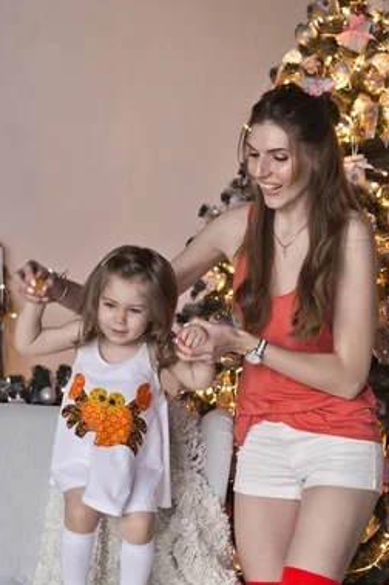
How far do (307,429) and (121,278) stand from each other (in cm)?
48

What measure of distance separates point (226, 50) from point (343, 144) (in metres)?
1.51

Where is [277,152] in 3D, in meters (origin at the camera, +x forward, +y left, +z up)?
(2.33, -0.16, 0.28)

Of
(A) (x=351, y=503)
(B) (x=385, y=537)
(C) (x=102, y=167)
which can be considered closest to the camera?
(A) (x=351, y=503)

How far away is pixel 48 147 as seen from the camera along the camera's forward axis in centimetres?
419

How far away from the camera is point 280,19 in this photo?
15.2ft

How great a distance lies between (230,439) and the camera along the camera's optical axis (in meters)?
2.57

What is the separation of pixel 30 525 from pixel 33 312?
500mm

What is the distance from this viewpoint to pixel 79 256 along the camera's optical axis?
426cm

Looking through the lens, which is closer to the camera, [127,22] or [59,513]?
[59,513]

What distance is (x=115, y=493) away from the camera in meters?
2.29

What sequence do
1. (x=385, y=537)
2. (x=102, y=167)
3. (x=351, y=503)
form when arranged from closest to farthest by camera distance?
(x=351, y=503), (x=385, y=537), (x=102, y=167)

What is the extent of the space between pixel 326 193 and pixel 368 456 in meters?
0.53

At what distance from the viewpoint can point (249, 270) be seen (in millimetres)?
2436

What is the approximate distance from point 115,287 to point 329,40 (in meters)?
1.20

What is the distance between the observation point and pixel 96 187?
14.1 feet

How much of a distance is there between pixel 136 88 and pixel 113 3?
1.04ft

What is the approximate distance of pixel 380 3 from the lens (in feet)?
11.5

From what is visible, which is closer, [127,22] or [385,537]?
[385,537]

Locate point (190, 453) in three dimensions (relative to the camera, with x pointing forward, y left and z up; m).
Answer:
(2.56, 0.01, -0.35)

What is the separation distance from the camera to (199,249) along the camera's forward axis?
2.61 m

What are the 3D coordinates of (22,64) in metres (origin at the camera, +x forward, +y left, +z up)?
(4.13, 0.61, 0.81)
